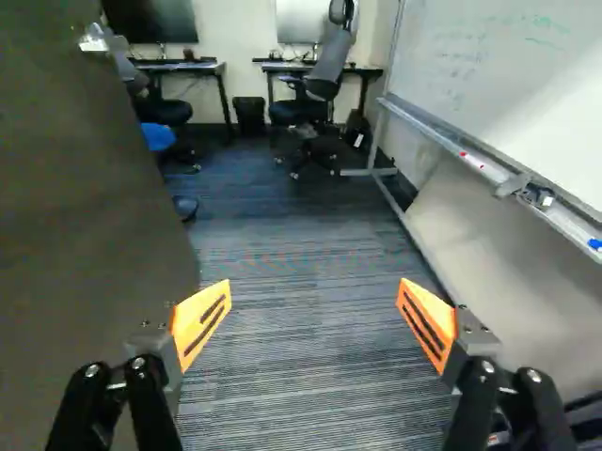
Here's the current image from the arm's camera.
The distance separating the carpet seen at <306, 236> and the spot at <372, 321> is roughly sixty-seven centimetres.
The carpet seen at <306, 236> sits one hundred fifty centimetres from the camera.
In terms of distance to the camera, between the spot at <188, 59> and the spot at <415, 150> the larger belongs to the spot at <188, 59>.
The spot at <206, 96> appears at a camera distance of two hundred seventy-four centimetres.
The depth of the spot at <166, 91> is two hundred sixty-seven centimetres.
